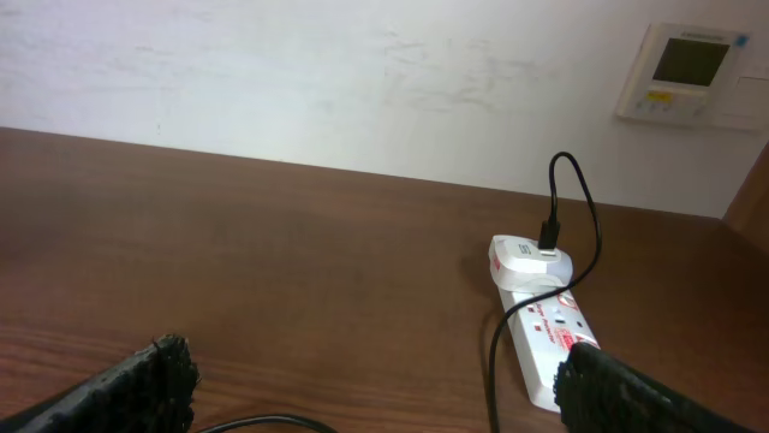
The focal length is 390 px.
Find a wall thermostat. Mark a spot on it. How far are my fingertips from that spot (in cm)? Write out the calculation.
Where the fingertips would meet: at (380, 358), depth: about 9.5 cm
Wall thermostat: at (681, 73), depth: about 52.8 cm
Ahead = object depth - fingertip depth = 52.8 - 9.5 = 43.3 cm
Right of the fingertips: about 41.2 cm
Down from the fingertips: about -22.8 cm
Straight-line distance = sqrt(ahead^2 + right^2 + down^2) = sqrt(43.3^2 + 41.2^2 + (-22.8)^2) = 64.0 cm
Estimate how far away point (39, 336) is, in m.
0.290
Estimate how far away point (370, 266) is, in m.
0.414
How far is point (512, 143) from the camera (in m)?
0.597
